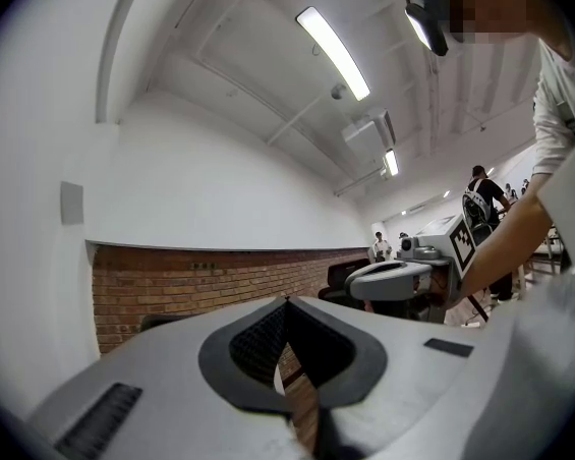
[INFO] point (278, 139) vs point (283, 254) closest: Point (283, 254)
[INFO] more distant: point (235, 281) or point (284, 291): Point (284, 291)
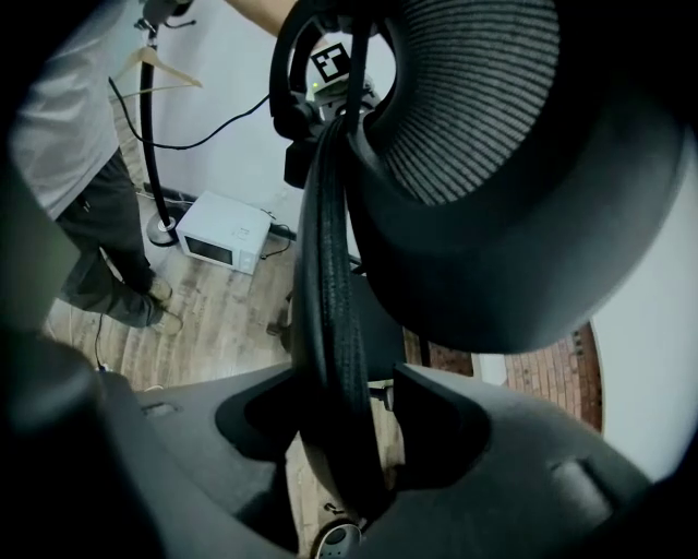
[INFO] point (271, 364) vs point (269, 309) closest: Point (271, 364)
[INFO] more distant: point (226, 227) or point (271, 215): Point (271, 215)
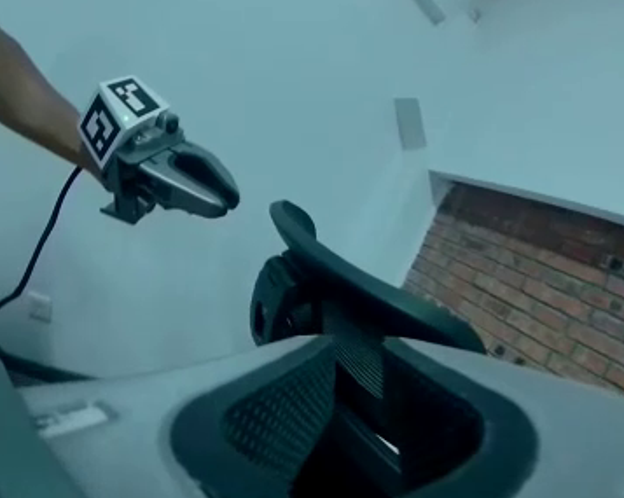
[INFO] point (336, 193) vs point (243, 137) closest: Point (243, 137)
